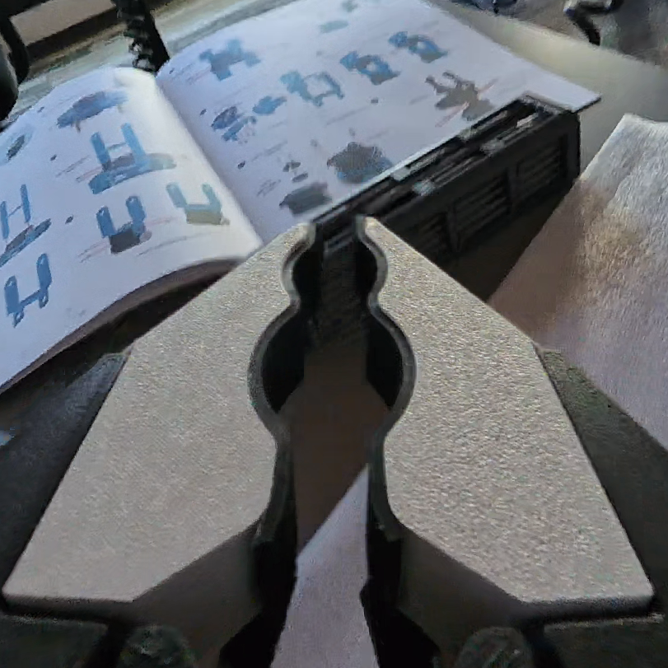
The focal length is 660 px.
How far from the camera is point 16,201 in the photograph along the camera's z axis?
42.8 centimetres

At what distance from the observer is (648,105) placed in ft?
1.160

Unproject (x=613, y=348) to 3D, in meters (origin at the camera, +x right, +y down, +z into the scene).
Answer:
(0.104, 0.003, 0.248)

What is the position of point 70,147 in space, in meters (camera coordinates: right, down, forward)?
(-0.178, -0.130, 0.439)

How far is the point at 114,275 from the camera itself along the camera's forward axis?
330mm

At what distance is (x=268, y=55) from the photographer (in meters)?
0.486

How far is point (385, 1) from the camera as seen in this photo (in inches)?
20.23

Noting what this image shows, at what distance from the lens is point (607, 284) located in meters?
0.270

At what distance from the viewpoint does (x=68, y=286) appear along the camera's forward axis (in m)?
0.343

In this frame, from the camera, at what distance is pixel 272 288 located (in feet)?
0.360

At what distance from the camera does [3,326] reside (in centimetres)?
34.9
